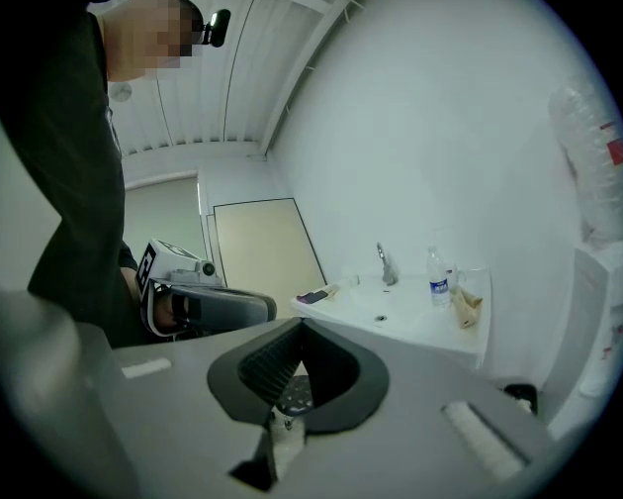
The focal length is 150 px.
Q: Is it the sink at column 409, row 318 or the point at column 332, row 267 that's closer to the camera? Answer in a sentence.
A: The sink at column 409, row 318 is closer.
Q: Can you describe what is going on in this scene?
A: A person in dark clothing, wearing a device on their head, stands at the left holding a piece of handheld equipment. Beside them is a white washbasin with a faucet, a plastic bottle and a few small items on it. The room has plain white walls and a ribbed white ceiling.
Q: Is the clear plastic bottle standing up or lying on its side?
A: The bottle is standing upright.
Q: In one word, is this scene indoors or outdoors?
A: Indoors
